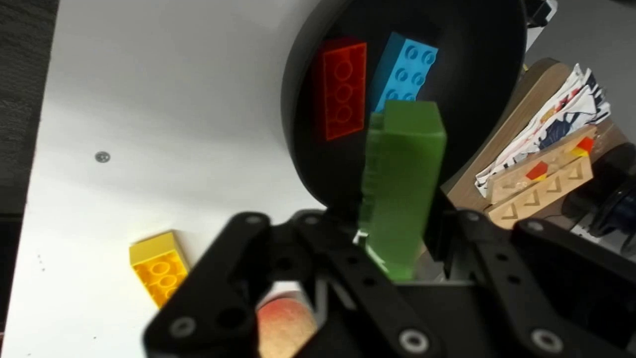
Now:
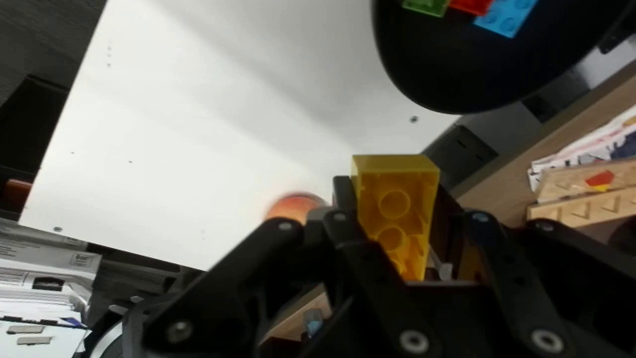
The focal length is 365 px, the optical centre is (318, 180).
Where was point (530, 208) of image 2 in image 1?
[487, 213]
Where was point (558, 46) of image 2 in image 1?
[470, 117]
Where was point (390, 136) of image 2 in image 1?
hidden
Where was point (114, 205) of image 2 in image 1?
out of view
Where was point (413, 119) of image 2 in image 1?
hidden
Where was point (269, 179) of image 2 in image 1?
hidden
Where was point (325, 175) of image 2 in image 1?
hidden
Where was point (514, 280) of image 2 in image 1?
on the gripper
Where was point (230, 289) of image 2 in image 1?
on the gripper
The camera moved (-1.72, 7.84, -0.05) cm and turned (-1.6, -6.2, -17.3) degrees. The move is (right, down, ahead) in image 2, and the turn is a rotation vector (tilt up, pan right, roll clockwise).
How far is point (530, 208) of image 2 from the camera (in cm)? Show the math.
Match in image 1: (487, 213)
Lens distortion: small
With the camera's turn undone = (487, 213) rotated by (1.6, 6.2, 17.3) degrees = (519, 262)
Disparity in y = 262 - 208 = 54 px
Pixels from centre = 262 - 180 = 82 px
Depth = (focal length * move down - pixels from centre * move ahead) / disparity = (365 * 7.84 - 82 * (-0.05)) / 54 = (2861.6 - (-4.1)) / 54 = 2865.7 / 54 = 53.1 cm
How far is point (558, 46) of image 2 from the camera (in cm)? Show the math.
Match in image 1: (470, 117)
Lens distortion: small
With the camera's turn undone = (470, 117) rotated by (1.6, 6.2, 17.3) degrees = (533, 160)
Disparity in y = 160 - 46 = 114 px
Pixels from centre = 160 - 180 = -20 px
Depth = (focal length * move down - pixels from centre * move ahead) / disparity = (365 * 7.84 - (-20) * (-0.05)) / 114 = (2861.6 - 1) / 114 = 2860.6 / 114 = 25.1 cm
